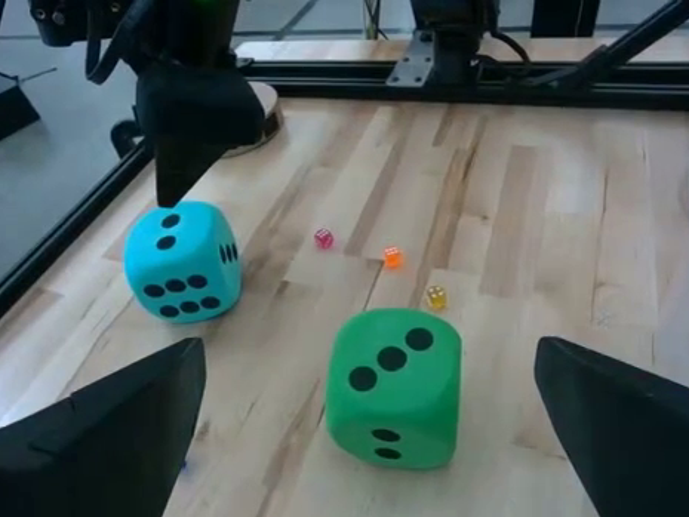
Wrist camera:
Input: Looking at the picture, what's the actual width of the green die? Answer in cm. Number only.
Output: 7.7
Input: Tell me the distance from the camera to the green die. Answer in cm. Number only.
Output: 27.4
